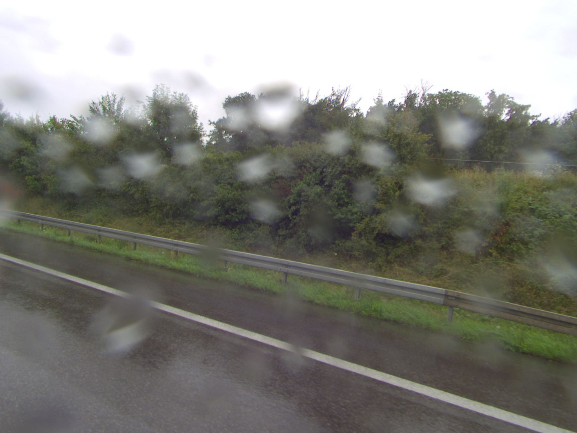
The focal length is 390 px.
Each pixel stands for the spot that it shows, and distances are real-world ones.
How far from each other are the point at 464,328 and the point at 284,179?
9.50 metres

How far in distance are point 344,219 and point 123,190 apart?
11.7 metres

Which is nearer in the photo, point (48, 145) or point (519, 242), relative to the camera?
point (519, 242)

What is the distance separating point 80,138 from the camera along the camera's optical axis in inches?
912

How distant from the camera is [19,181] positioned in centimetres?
2537

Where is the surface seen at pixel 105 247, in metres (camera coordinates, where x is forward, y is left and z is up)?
(13.06, 6.25, -1.03)

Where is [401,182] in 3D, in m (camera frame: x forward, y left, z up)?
(12.19, -3.53, 1.01)

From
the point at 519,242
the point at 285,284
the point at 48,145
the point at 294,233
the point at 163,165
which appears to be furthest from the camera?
the point at 48,145

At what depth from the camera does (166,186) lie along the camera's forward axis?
17203 mm

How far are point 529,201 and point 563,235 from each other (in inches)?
65.8

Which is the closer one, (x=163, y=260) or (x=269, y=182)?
(x=163, y=260)

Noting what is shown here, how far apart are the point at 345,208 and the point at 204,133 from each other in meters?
11.0

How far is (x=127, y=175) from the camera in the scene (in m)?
19.4

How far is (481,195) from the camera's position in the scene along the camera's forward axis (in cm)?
1196

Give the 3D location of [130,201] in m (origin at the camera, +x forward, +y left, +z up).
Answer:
(19.55, 8.05, 0.75)

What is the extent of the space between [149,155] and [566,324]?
17816 millimetres

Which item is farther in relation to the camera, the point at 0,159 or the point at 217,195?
the point at 0,159

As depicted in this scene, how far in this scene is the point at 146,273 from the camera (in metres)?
12.3

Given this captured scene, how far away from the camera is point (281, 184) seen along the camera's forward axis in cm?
1471

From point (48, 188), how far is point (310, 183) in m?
16.4

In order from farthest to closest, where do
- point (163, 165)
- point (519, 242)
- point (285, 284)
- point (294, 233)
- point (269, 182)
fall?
1. point (163, 165)
2. point (269, 182)
3. point (294, 233)
4. point (519, 242)
5. point (285, 284)

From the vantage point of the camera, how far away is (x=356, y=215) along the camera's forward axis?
1252cm

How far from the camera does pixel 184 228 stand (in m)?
16.8
